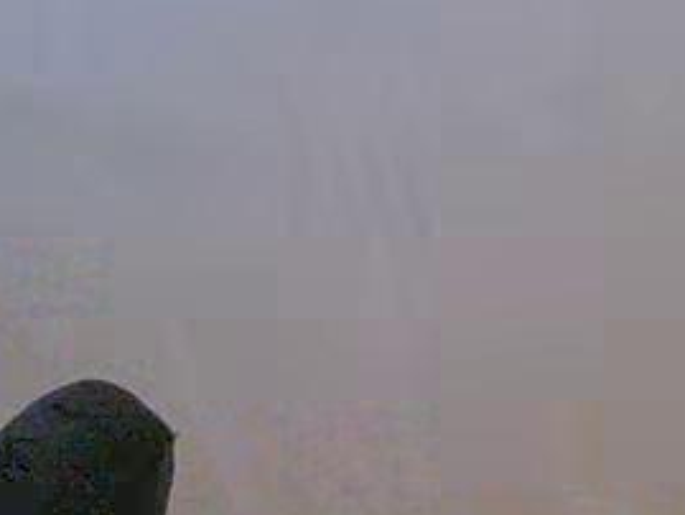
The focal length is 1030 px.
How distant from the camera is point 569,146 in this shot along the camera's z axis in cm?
18.7

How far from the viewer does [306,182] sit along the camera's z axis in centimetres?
22.6

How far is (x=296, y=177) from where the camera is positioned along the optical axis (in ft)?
0.74

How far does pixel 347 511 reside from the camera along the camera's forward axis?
33.0 cm

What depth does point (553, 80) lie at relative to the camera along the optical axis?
0.18 metres

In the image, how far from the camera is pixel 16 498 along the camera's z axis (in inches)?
3.06

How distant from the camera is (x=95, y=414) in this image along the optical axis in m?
0.09

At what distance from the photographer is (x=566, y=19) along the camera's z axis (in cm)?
17.0

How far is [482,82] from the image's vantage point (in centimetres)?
18.7
